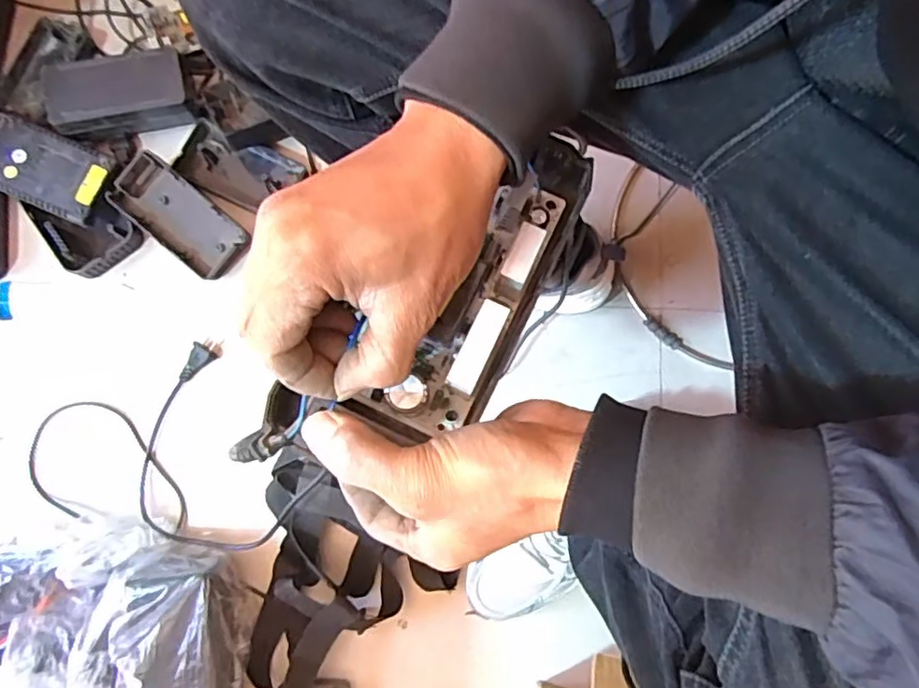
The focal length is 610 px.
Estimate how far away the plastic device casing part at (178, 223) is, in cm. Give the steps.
Opposite edges: (122, 169), (236, 264)
Real size ≈ 18.9 cm
Size in the image = sqrt((236 - 122)^2 + (264 - 169)^2) = 148 px
Depth = focal length * real size / size in the image = 610 * 18.9 / 148 = 77.9 cm
